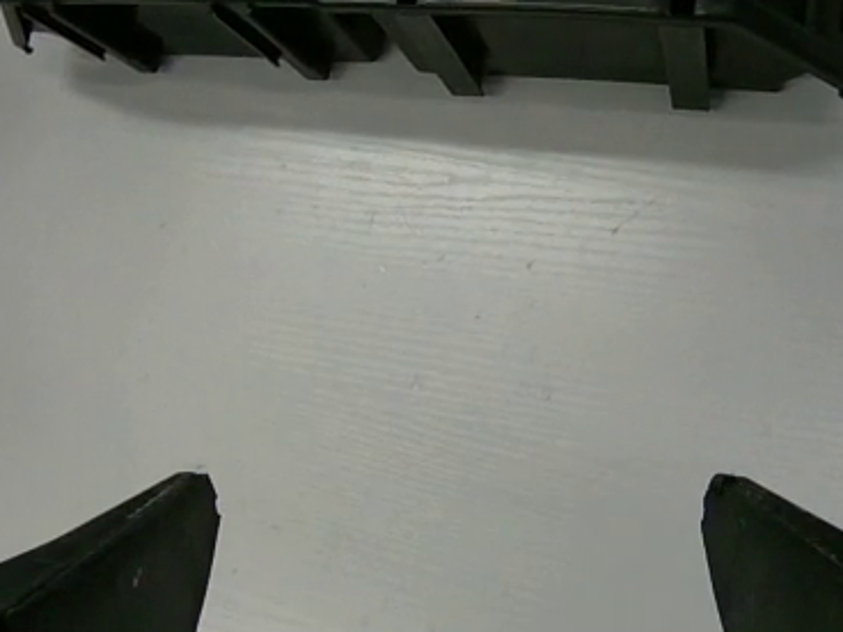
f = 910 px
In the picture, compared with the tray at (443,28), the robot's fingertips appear lower.
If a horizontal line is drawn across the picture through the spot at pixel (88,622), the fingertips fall above it.
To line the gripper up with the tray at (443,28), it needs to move 0.006 m to the left.
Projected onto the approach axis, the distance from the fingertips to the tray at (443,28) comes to 0.207 m.
